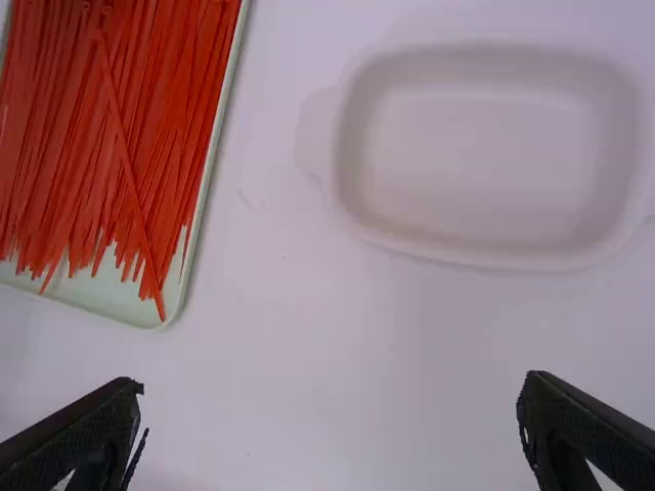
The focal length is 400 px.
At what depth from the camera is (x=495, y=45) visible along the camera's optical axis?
25.5 cm

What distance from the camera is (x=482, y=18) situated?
0.958 feet

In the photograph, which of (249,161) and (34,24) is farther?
(34,24)

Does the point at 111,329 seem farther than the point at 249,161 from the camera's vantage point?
Yes

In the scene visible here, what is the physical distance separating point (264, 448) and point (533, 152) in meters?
0.299

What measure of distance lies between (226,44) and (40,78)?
0.200 metres

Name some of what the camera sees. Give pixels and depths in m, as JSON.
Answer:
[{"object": "dish", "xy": [491, 153], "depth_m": 0.283}]

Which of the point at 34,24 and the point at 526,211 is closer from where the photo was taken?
the point at 526,211

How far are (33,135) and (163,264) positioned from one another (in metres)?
0.193

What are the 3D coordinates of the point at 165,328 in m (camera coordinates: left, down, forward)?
(0.141, 0.068, 0.345)

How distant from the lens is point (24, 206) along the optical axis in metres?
0.384

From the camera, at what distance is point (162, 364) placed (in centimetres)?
34.4

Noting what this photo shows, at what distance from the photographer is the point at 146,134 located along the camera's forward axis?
35.1 cm

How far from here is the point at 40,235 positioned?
1.240 ft

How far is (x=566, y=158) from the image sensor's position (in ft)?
0.885

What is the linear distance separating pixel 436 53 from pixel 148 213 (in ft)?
0.861

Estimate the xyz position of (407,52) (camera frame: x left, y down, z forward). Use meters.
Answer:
(-0.054, -0.134, 0.271)

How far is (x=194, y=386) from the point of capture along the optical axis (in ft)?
1.100
